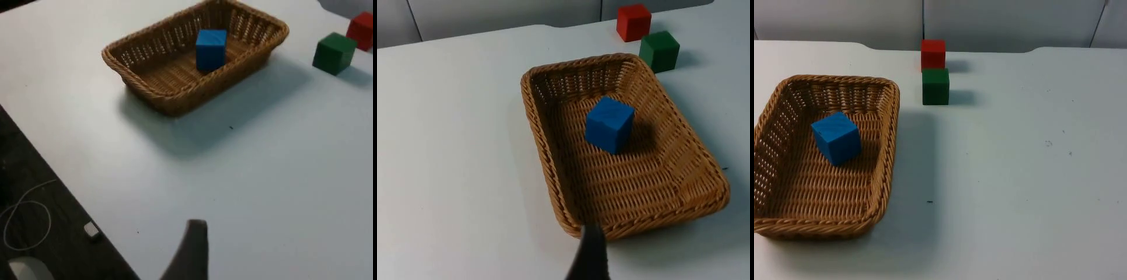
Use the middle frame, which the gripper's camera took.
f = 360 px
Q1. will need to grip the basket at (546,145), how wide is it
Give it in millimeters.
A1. 197 millimeters wide.

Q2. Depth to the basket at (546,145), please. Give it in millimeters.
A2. Maybe 453 millimeters.

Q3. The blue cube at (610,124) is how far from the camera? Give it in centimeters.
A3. Roughly 47.4 centimeters.

